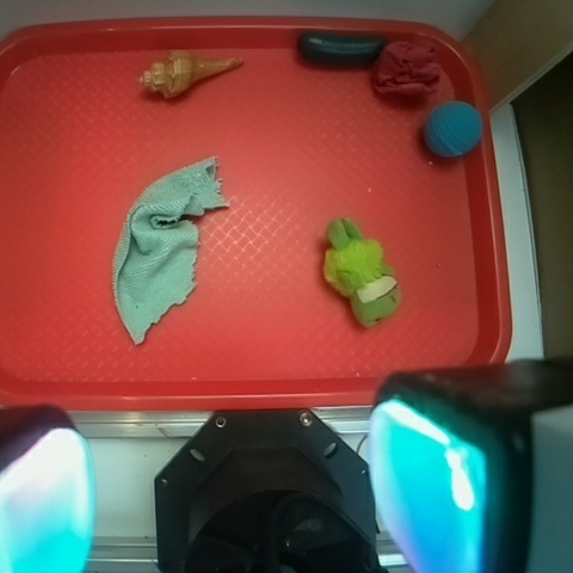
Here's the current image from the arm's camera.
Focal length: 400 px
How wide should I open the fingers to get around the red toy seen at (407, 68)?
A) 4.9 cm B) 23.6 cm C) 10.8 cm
A) 4.9 cm
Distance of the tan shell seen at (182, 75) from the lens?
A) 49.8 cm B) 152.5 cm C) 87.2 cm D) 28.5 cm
D) 28.5 cm
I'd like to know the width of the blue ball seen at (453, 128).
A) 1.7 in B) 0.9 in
A) 1.7 in
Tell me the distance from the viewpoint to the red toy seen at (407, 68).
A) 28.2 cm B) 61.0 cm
A) 28.2 cm
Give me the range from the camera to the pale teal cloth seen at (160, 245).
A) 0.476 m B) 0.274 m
B) 0.274 m
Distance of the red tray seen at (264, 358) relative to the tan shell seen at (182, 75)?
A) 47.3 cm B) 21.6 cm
B) 21.6 cm
